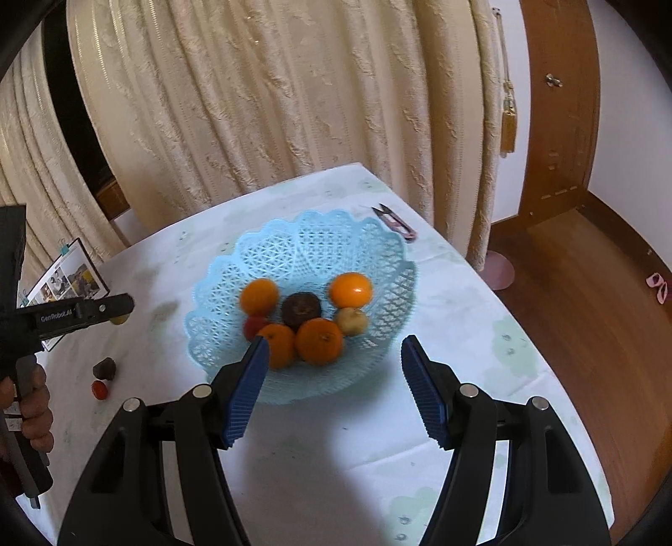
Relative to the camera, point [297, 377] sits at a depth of 19.5cm.
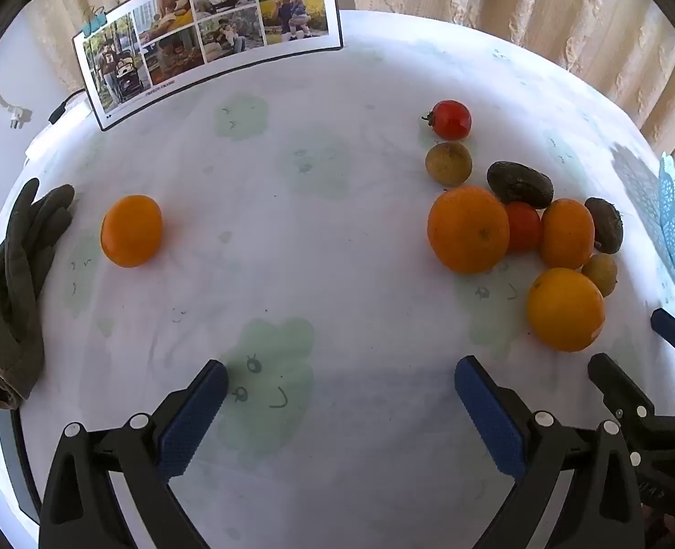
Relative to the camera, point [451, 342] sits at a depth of 11.3cm.
